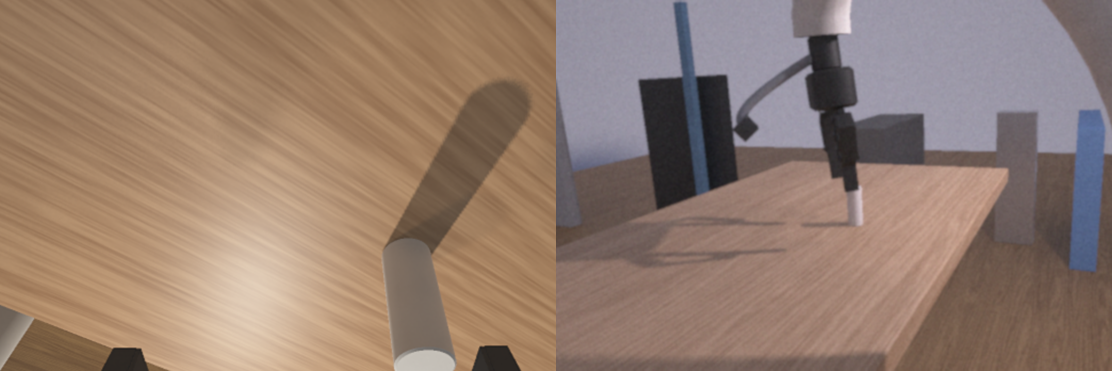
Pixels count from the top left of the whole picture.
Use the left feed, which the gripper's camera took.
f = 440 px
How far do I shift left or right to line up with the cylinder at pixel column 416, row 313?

It's 0.04 metres right.

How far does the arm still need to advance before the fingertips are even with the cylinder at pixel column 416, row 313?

Approx. 0.03 metres.

